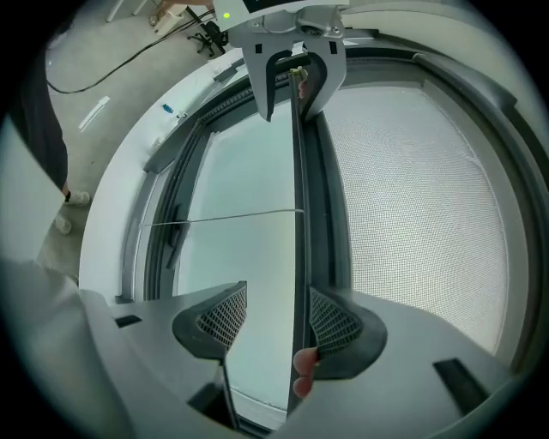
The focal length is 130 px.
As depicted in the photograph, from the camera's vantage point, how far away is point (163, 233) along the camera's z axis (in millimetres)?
278

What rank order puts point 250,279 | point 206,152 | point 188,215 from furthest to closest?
1. point 206,152
2. point 188,215
3. point 250,279

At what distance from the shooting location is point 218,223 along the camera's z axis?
27.3 cm

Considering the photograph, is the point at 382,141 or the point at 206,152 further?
the point at 206,152

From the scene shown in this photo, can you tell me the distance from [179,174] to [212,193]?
0.465 feet

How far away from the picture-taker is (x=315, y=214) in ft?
0.386

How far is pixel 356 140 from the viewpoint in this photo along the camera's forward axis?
0.610 ft

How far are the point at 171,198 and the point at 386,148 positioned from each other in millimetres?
503

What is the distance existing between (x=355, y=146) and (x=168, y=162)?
0.943 m

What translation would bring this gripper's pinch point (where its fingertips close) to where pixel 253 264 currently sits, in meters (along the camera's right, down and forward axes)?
(-0.033, 0.021, 0.104)

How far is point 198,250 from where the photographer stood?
0.911 feet

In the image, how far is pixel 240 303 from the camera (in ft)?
0.317

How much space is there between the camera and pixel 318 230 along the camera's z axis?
114mm

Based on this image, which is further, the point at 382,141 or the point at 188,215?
the point at 188,215

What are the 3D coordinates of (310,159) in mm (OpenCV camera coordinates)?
(37, -67, 130)

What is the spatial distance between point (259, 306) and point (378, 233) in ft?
0.681

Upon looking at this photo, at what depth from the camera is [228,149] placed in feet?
1.167

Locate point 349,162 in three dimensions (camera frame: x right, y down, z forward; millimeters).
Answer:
(118, -95, 185)

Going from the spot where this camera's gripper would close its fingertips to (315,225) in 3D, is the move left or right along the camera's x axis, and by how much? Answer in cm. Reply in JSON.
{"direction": "right", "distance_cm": 4.2}

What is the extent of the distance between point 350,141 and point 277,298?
290mm

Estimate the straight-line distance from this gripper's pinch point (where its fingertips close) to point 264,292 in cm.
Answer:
10.2

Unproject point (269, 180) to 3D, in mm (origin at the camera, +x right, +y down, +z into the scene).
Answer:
(-14, -79, 247)

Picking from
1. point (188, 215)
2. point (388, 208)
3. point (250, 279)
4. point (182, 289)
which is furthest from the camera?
point (188, 215)

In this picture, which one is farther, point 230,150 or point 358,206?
point 230,150

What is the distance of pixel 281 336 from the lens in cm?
15.6

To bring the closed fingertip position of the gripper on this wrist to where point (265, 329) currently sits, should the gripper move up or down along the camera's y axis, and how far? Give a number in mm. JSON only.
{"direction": "down", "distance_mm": 119}

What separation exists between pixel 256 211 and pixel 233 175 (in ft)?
0.439
